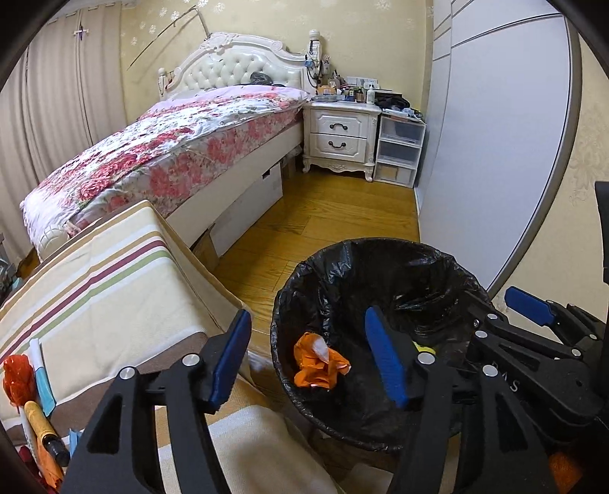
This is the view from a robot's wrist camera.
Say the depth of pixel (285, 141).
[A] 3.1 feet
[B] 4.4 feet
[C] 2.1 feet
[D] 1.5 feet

B

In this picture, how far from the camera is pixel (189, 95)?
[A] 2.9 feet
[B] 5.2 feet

B

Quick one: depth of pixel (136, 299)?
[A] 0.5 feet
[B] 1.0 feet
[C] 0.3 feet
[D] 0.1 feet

A

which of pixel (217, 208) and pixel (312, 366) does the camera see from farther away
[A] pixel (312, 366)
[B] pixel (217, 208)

B

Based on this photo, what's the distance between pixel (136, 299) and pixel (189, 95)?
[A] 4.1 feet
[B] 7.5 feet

B

